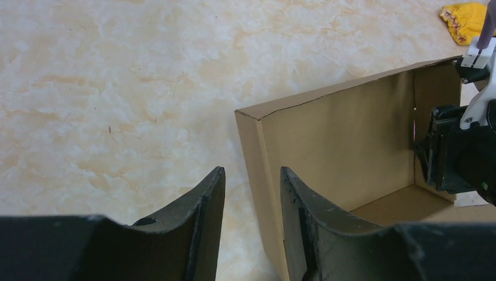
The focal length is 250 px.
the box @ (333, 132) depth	33 cm
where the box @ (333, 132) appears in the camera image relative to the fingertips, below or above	above
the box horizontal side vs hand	right
